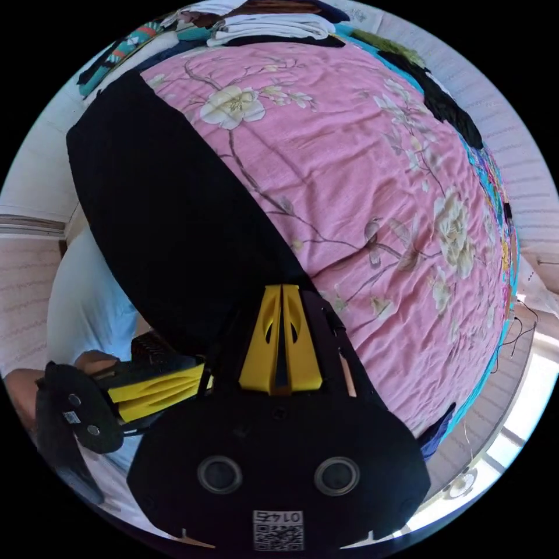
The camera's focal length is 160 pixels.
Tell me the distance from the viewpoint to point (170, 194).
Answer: approx. 0.137 meters
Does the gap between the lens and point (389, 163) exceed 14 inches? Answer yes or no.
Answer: no
